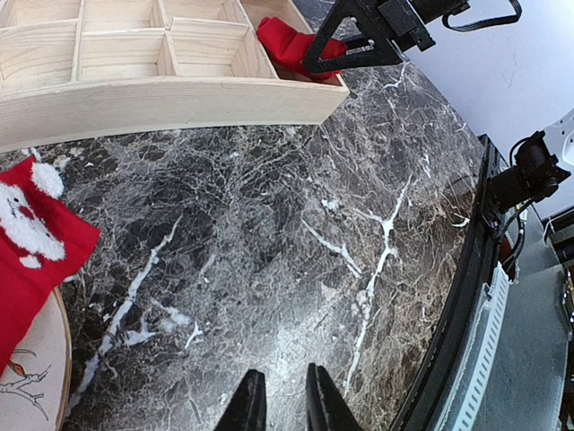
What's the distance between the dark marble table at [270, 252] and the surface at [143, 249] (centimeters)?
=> 9.1
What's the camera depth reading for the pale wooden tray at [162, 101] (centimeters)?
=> 19.4
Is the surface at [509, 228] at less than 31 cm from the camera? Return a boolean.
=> false
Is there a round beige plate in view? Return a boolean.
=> true
